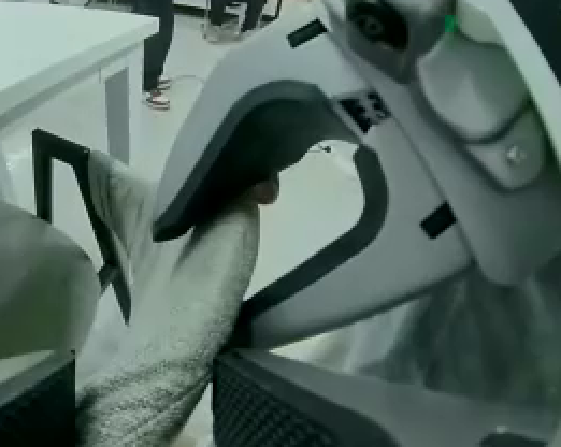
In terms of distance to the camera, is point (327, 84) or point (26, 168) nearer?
point (327, 84)

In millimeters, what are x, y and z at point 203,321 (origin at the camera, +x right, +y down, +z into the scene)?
(-25, 34, 109)

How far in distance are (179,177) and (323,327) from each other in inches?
3.16

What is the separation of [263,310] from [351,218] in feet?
4.609

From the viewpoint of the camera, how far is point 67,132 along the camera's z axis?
1.308m

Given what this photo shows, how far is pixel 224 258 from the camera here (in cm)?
14.0

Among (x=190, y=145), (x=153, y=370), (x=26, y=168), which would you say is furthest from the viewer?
(x=26, y=168)

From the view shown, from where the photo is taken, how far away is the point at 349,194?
1.598 meters

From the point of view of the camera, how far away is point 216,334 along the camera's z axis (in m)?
0.109

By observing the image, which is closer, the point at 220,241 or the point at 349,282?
the point at 349,282

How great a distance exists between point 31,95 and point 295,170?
1.406 m

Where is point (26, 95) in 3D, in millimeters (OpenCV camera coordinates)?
(-234, -126, 229)

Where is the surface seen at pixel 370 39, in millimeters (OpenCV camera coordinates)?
(28, -50, 89)

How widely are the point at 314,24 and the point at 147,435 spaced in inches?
5.52

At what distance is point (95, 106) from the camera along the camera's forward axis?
152.1cm

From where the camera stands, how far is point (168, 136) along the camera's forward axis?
151.8 cm

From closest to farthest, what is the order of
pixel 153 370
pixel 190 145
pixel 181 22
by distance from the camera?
pixel 153 370
pixel 190 145
pixel 181 22

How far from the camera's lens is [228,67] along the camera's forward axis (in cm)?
12.0

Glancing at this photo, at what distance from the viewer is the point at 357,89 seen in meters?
0.104

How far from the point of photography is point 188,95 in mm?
1858

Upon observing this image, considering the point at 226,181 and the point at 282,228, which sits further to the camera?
the point at 282,228

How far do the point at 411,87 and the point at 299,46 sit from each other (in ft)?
0.134

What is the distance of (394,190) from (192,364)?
0.265 feet
